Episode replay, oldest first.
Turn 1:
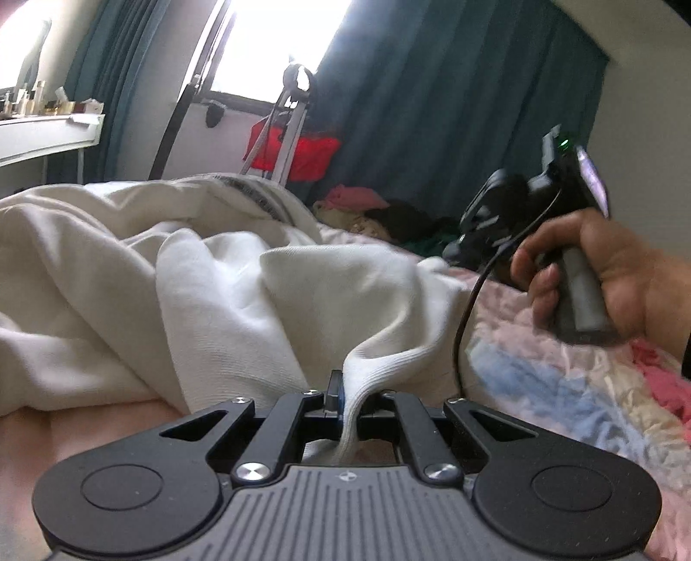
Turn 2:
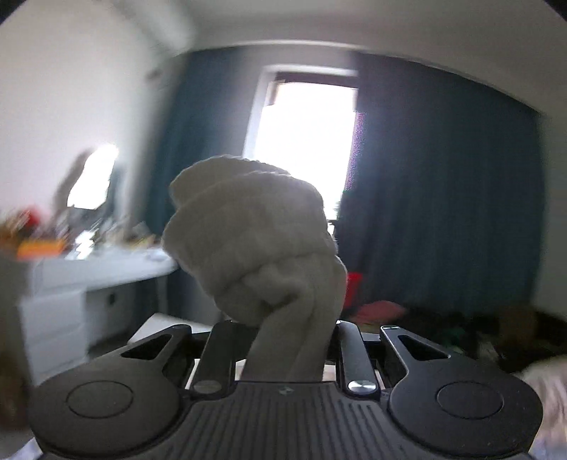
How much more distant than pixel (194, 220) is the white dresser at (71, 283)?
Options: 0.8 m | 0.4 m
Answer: 0.8 m
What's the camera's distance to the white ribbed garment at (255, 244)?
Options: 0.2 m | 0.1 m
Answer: 0.1 m
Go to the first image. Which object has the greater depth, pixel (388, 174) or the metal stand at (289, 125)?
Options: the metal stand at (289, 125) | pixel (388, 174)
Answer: pixel (388, 174)
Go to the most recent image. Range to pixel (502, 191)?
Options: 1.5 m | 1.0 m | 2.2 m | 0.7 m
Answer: 1.5 m
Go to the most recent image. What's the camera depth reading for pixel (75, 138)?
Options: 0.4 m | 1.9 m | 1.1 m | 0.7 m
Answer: 1.1 m
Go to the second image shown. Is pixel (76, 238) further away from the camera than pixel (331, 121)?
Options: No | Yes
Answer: No
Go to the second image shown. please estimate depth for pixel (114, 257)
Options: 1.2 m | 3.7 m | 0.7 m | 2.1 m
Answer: 1.2 m
